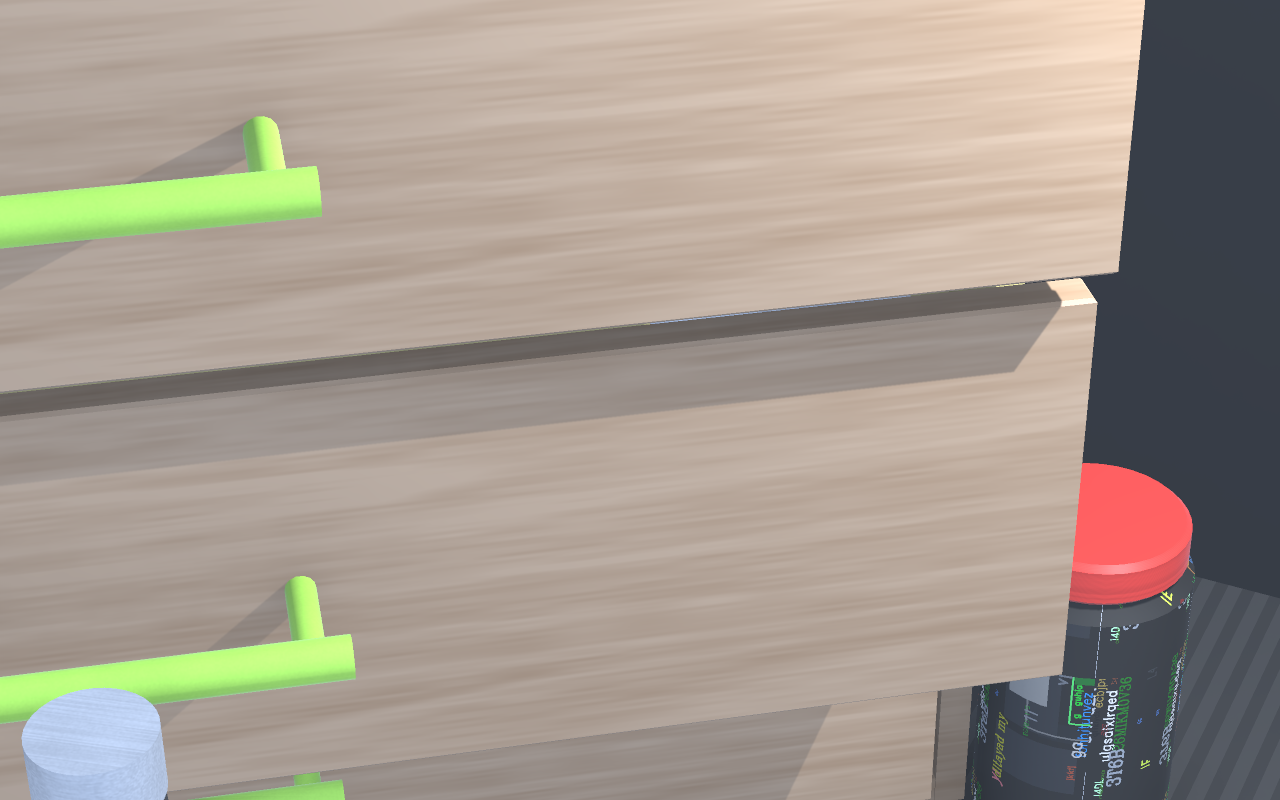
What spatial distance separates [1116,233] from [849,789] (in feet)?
0.964

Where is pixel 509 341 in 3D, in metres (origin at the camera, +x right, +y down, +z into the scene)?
(-0.032, -0.014, 0.675)

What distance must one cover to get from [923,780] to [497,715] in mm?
230

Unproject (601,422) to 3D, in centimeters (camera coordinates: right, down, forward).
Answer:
(-0.9, 0.6, 68.1)

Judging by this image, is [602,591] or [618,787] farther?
[618,787]

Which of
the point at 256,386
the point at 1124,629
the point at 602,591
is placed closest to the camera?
the point at 256,386

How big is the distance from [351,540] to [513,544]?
0.041 m

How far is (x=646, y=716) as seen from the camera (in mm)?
733

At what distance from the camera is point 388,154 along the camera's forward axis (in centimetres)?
61.7

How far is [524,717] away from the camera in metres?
0.725

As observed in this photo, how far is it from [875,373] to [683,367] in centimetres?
5.0

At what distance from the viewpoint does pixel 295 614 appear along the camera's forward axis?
675 millimetres

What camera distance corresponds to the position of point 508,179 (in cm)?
62.6

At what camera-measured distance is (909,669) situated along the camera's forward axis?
742mm

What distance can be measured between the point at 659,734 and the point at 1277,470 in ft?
4.904

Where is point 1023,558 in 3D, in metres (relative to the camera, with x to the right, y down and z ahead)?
(0.101, 0.042, 0.730)

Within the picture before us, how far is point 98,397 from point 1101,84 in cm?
24.7

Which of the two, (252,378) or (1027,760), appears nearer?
(252,378)

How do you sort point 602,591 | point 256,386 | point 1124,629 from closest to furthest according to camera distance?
point 256,386, point 602,591, point 1124,629

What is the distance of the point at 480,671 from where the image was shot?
2.344ft

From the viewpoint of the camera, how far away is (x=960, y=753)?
0.920m

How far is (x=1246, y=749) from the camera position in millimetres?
952
